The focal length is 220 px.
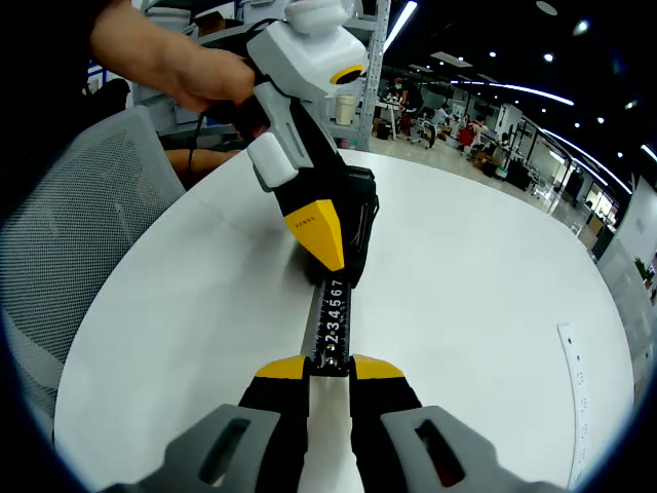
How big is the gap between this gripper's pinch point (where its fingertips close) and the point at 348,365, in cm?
1.5

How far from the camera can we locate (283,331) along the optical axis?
152 mm

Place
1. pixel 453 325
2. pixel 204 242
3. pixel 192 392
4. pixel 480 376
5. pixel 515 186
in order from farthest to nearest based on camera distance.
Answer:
pixel 515 186
pixel 204 242
pixel 453 325
pixel 480 376
pixel 192 392

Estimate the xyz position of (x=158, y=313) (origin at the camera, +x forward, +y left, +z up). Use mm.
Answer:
(139, 155, -52)

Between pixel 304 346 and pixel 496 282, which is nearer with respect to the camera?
pixel 304 346

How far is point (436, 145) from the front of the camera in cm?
398.5

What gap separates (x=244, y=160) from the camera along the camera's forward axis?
1.291 feet

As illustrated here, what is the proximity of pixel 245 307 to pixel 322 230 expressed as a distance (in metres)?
0.090

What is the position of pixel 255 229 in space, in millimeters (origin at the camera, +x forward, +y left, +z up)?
(234, 90, 29)

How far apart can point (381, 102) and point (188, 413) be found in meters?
4.377

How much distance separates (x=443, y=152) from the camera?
3.662 meters

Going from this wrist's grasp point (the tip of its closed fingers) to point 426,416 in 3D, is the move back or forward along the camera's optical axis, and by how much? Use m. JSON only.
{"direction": "back", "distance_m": 0.075}

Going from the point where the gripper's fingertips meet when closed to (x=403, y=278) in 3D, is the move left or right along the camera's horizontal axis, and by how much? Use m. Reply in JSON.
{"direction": "right", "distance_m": 0.064}

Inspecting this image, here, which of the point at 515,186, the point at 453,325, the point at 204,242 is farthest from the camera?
the point at 515,186

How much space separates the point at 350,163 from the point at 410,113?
4271 millimetres

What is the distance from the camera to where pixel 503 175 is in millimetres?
3144

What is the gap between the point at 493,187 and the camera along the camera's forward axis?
8.995 ft

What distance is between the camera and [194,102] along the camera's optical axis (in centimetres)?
12.2

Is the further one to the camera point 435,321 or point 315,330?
point 435,321

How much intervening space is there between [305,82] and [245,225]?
17.1 cm

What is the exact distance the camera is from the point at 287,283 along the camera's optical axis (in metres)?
0.185

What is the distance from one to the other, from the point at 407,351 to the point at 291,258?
0.442 ft

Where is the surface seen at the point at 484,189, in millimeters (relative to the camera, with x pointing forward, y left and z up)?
(458, -397, 174)

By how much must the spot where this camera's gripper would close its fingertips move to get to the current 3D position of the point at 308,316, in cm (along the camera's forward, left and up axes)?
(3.8, 2.4, 1.4)

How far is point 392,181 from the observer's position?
1.223ft

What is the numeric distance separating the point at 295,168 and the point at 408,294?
0.144 meters

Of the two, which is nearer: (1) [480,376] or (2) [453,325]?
(1) [480,376]
